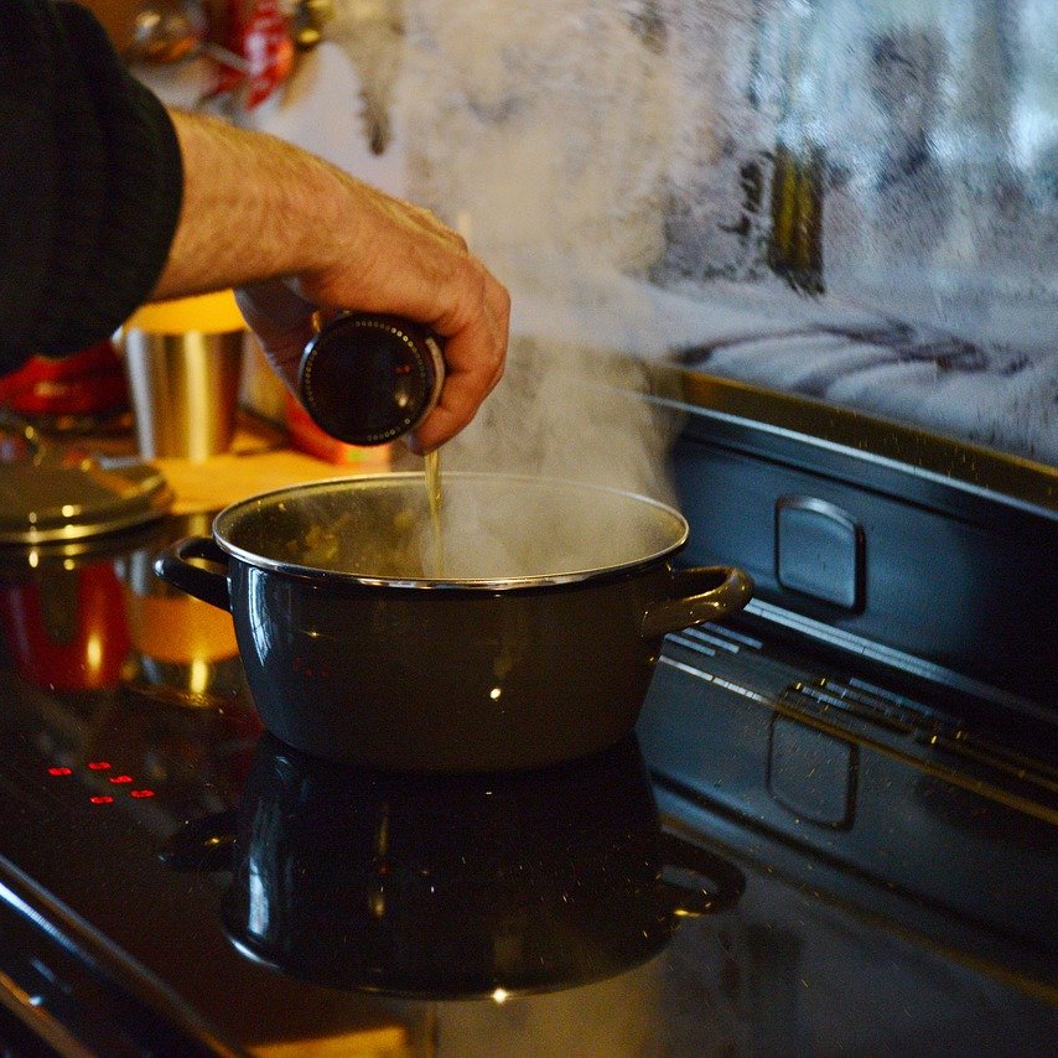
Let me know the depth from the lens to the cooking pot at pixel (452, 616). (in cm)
About 122.7 centimetres.

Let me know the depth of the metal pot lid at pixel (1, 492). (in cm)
About 187.4 centimetres.

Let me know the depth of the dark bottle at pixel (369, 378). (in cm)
About 122.1 centimetres.

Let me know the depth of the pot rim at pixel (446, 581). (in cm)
About 122.3 centimetres.

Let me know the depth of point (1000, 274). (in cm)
About 136.3 centimetres.

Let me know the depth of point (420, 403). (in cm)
About 122.6 centimetres.

